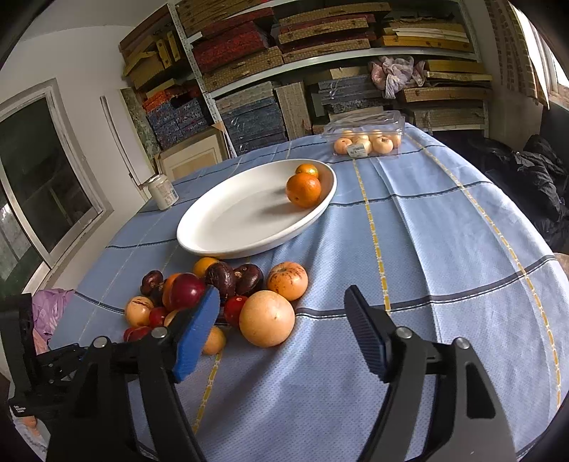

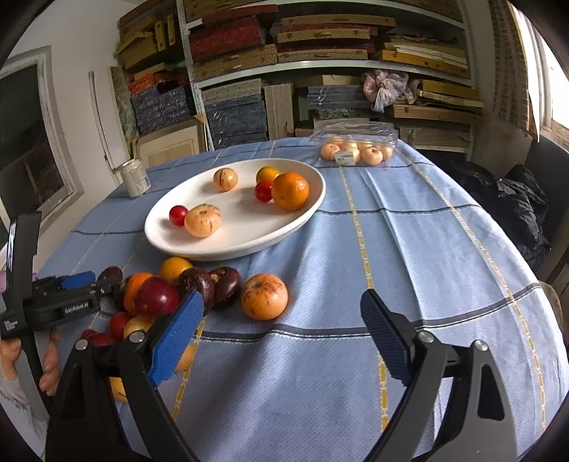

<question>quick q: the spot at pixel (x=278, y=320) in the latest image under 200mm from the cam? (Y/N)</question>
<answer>Y</answer>
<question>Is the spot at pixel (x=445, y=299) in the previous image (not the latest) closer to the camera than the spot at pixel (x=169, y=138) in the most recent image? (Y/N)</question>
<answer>Y</answer>
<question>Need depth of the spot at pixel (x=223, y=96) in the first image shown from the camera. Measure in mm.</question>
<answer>about 1232mm</answer>
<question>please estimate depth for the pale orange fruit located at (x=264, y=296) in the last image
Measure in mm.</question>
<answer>about 160mm</answer>
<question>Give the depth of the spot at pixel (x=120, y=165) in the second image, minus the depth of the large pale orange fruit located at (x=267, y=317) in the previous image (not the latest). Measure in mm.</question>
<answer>1094mm</answer>
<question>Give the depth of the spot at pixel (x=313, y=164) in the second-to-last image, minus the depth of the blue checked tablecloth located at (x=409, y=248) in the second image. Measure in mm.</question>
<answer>153mm</answer>
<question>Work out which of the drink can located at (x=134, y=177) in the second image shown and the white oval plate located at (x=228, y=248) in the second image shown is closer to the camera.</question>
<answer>the white oval plate</answer>
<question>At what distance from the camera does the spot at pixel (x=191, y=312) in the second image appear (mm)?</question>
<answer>about 97mm</answer>
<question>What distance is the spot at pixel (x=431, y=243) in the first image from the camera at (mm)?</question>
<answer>about 194mm</answer>
